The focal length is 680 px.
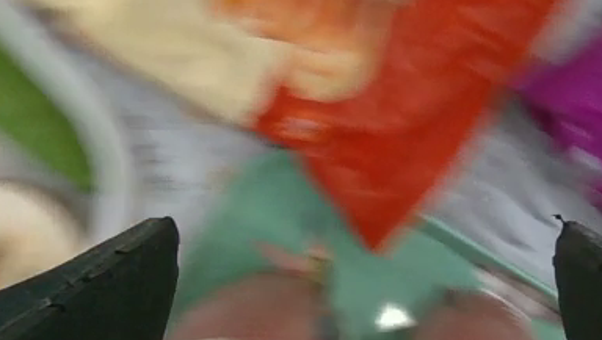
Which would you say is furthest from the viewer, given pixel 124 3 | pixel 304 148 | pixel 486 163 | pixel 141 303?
pixel 124 3

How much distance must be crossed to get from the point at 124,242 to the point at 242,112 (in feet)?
0.73

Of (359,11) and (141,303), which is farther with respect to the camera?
(359,11)

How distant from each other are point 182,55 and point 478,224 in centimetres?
18.3

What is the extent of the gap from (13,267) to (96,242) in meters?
0.07

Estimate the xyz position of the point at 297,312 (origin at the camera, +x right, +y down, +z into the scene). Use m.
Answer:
(-0.001, 0.069, 0.330)

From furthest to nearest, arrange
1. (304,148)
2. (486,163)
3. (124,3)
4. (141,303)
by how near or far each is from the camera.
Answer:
(124,3), (486,163), (304,148), (141,303)

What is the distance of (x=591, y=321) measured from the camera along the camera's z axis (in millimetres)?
119

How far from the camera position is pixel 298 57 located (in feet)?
1.14

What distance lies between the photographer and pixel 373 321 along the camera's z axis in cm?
36.6

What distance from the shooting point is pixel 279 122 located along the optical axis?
342mm

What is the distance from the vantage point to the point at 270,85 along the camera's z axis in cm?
34.9

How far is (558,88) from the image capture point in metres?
0.30

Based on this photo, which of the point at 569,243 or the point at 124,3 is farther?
the point at 124,3

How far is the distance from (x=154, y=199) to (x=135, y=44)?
8.8 centimetres

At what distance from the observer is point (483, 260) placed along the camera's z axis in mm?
349

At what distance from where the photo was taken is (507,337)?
308mm

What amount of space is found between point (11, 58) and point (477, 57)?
0.786ft

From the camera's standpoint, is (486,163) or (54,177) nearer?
(486,163)

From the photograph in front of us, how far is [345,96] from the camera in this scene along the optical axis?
347 mm

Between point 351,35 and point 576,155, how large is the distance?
0.416ft

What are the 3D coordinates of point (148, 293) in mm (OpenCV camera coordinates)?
(-29, 24, 135)

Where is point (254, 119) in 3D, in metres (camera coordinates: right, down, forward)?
(-0.023, -0.026, 0.346)
